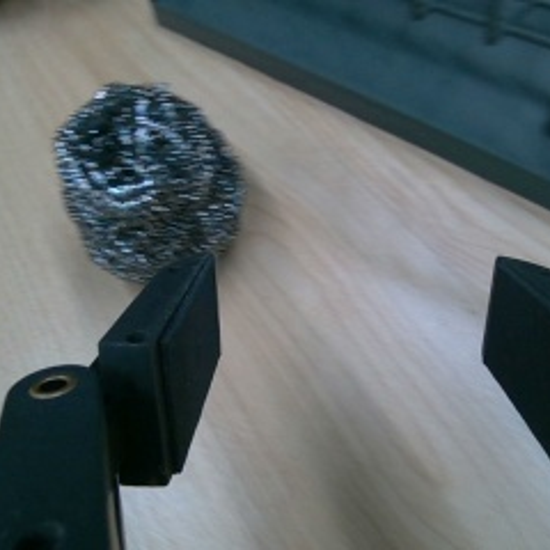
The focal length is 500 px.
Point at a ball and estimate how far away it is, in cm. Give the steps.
Pixel: (147, 179)
Endpoints: (68, 205), (226, 145)
Size in the image = √((226 − 68)² + (205 − 145)²) = 169 px
Actual size ≈ 5.4 cm
Depth = focal length × actual size ÷ size in the image = 500 × 5.4 ÷ 169 = 16.0 cm
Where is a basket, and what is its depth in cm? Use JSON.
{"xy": [468, 63], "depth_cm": 18.8}
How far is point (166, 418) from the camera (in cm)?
7.1
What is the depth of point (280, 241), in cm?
17.9
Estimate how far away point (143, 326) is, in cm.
7.3
